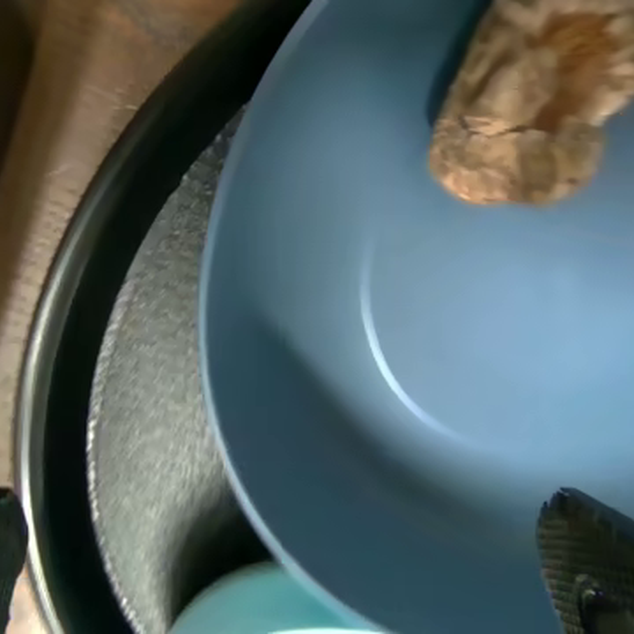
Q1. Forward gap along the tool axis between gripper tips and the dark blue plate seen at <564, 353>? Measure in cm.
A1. 8.1

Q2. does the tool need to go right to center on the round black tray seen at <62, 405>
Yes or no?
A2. No.

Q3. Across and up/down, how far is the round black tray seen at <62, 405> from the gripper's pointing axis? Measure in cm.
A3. 6.5 to the left; 2.4 down

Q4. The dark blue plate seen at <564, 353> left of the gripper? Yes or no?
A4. No.

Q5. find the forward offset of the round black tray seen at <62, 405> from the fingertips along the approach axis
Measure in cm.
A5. 6.7

